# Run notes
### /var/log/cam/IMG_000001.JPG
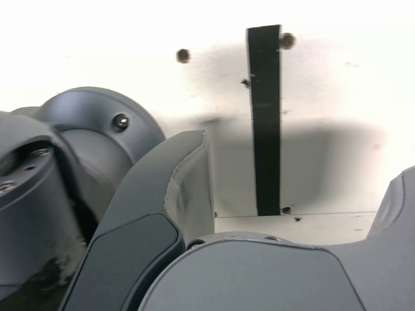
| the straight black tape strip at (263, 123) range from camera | 0.180 m. |
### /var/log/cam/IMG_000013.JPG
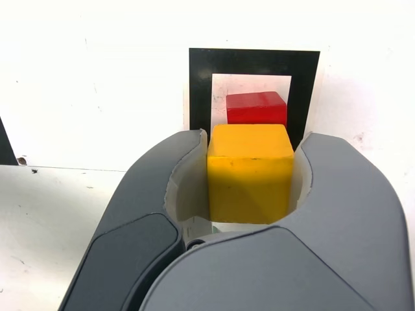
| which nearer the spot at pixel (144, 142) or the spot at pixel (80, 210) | The spot at pixel (144, 142). |
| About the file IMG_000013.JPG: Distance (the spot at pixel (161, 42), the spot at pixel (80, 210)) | 0.191 m. |
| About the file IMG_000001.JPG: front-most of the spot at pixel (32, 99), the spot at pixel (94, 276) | The spot at pixel (94, 276). |
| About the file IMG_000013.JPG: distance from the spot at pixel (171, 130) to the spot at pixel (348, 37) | 0.152 m. |
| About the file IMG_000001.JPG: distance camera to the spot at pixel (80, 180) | 0.123 m. |
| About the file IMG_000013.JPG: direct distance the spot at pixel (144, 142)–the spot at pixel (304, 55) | 0.149 m. |
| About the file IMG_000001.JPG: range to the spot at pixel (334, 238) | 0.230 m. |
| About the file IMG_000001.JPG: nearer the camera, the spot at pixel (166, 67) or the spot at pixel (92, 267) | The spot at pixel (92, 267). |
